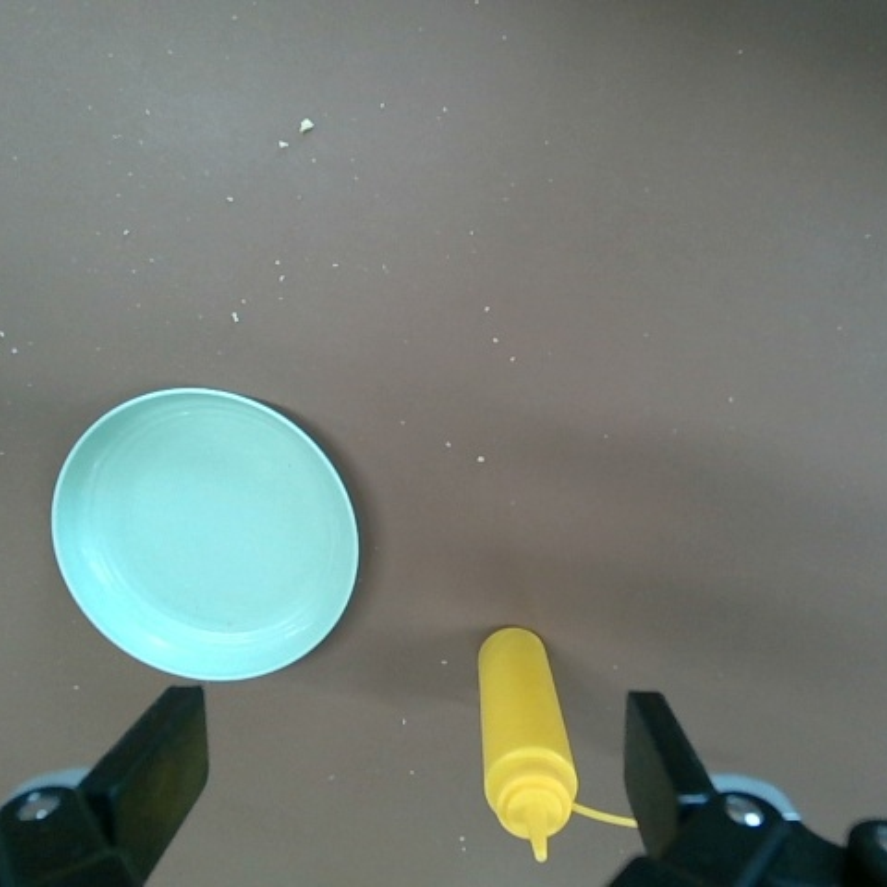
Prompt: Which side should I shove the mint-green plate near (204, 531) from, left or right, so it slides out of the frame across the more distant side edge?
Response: Left.

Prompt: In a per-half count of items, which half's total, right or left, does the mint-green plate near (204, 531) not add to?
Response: Right.

